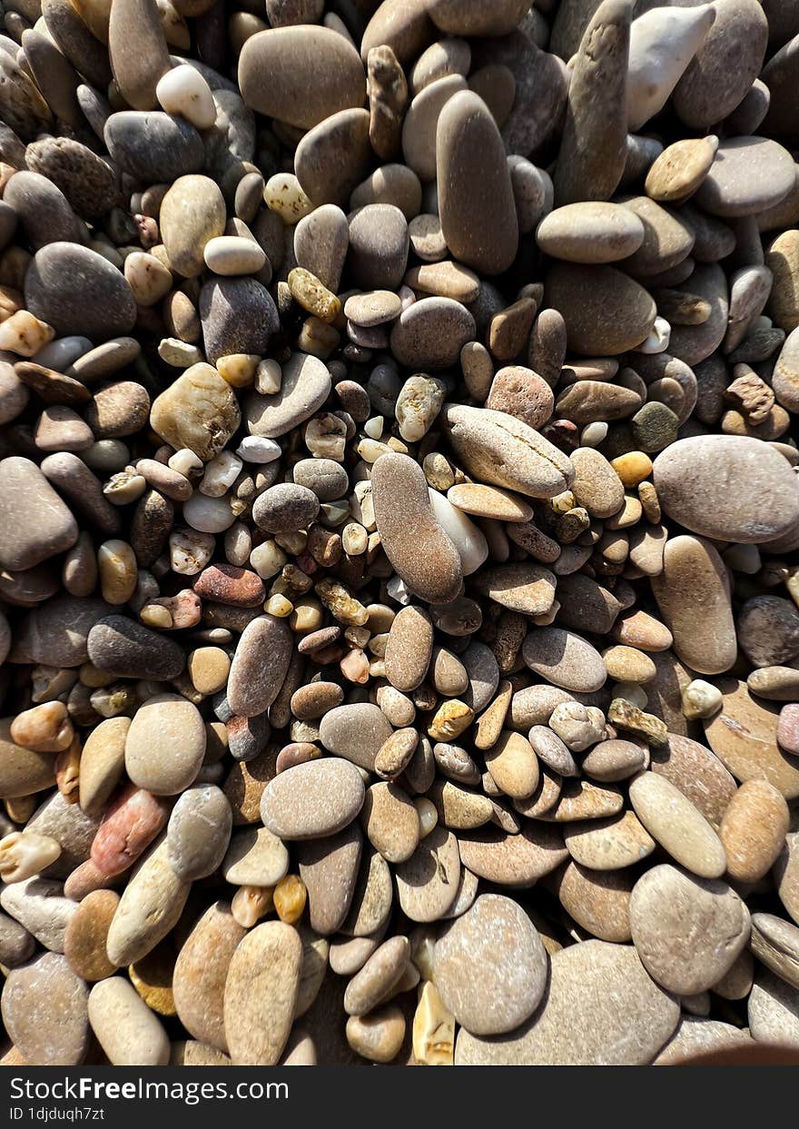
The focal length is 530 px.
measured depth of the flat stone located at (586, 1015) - 15 centimetres
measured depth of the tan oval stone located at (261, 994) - 15 centimetres
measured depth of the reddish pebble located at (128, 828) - 16 centimetres
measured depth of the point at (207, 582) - 16 centimetres
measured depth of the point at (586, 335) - 17 centimetres
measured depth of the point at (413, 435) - 17 centimetres
